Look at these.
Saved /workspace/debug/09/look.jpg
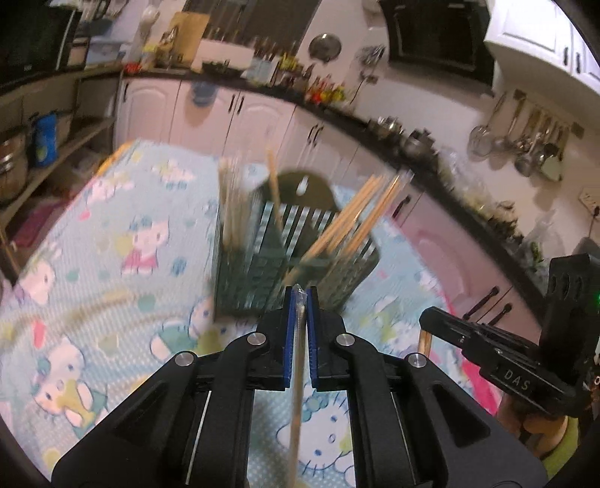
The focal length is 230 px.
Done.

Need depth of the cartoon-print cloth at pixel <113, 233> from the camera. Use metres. 0.257 m
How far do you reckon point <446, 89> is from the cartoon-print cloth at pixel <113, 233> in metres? 1.611 m
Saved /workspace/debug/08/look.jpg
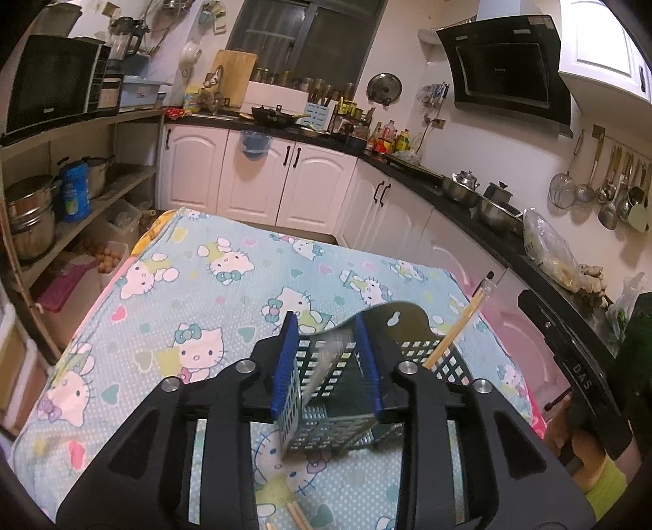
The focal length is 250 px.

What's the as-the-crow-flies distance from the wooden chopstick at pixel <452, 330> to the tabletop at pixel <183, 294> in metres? 0.366 m
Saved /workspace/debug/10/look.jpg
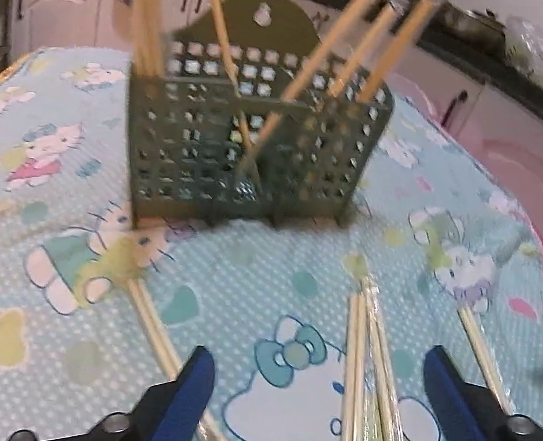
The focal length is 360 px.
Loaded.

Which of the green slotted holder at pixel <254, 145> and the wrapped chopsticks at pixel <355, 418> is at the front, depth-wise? The wrapped chopsticks
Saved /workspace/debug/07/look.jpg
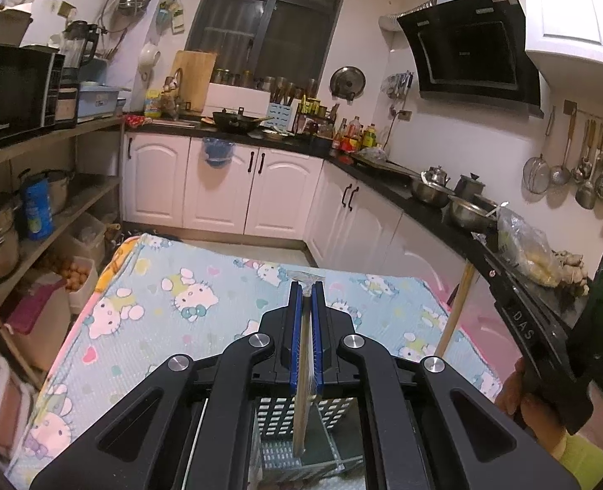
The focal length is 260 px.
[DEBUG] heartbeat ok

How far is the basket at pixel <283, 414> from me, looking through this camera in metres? 0.217 m
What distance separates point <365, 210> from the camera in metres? 1.101 m
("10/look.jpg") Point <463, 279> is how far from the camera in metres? 0.274 m
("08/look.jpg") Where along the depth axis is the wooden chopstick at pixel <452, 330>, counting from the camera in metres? 0.238 m
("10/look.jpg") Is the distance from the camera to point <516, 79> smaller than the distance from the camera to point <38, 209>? No
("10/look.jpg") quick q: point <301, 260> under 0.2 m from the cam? No
